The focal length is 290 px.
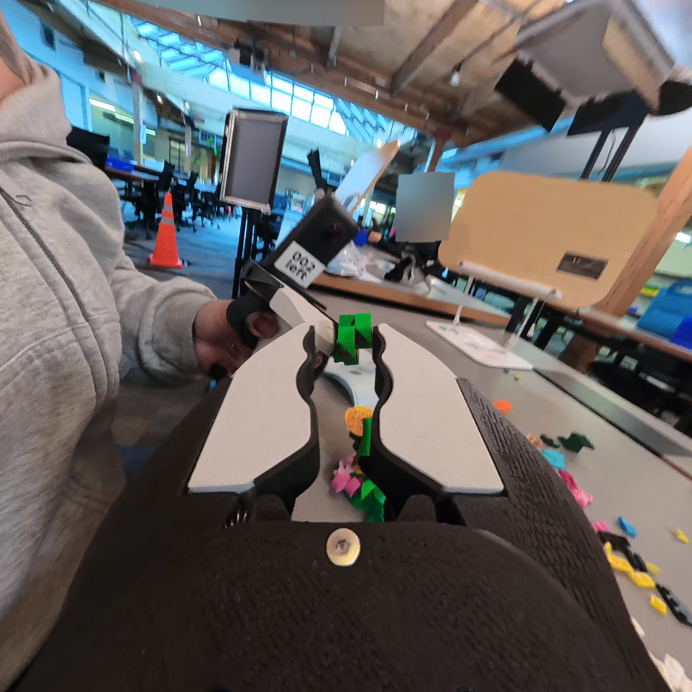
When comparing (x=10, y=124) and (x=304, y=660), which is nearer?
(x=304, y=660)

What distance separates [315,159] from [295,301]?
2.227 meters

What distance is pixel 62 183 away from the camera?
217 mm

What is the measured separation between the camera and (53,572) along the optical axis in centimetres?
17.3

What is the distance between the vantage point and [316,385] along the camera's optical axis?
0.354 m

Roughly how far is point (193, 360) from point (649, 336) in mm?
2177

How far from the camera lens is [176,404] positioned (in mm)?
1201

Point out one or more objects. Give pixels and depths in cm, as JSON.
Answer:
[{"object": "assembly", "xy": [354, 337], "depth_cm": 15.0}]

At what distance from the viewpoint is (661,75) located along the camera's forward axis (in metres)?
0.601

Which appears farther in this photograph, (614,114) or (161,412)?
(161,412)

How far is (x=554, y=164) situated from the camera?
443.9 centimetres

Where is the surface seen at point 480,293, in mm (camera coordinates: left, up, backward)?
(-1552, 607, -3338)

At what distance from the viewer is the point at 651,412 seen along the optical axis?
1728 mm

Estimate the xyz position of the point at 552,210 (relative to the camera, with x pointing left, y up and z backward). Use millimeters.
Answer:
(-417, 275, -587)

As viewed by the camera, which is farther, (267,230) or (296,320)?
(267,230)

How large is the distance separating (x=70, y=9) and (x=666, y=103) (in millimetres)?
6875

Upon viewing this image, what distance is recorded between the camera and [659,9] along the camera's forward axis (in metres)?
1.780

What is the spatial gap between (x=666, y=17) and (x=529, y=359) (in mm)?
2824
